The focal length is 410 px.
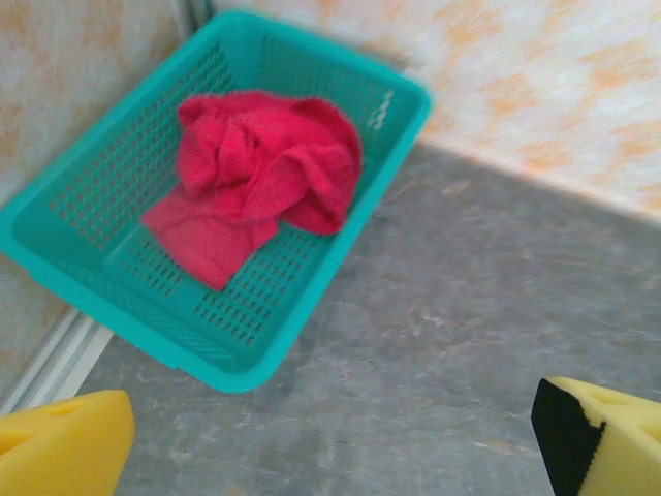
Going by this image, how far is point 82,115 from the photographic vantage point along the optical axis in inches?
14.80

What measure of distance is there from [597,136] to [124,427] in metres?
0.503

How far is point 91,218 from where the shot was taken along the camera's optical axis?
39.2cm

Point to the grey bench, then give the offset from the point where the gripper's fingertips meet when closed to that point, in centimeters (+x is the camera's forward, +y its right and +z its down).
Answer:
(465, 310), offset (33.1, 14.5, 3.0)

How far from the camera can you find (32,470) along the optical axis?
6.4 centimetres

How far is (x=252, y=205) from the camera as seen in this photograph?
39.6 cm

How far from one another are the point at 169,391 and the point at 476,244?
13.96 inches

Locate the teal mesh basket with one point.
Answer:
(403, 114)

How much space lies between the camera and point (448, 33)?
397 mm

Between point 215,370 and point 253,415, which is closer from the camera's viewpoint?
point 215,370

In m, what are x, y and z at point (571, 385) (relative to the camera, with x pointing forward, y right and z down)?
(0.083, 0.051, 0.028)

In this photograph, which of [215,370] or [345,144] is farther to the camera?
[345,144]

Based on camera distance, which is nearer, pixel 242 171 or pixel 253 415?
pixel 253 415

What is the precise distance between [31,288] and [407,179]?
417mm

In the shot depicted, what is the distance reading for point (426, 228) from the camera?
1.526ft

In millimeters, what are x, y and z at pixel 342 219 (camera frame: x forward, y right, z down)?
(428, 18, -31)

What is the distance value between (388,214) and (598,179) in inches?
9.87

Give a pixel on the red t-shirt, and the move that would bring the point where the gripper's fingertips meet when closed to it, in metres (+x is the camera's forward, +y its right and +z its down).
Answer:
(258, 165), offset (0.305, -0.067, -0.116)

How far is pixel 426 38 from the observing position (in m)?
0.409

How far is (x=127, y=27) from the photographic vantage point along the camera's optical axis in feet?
1.281
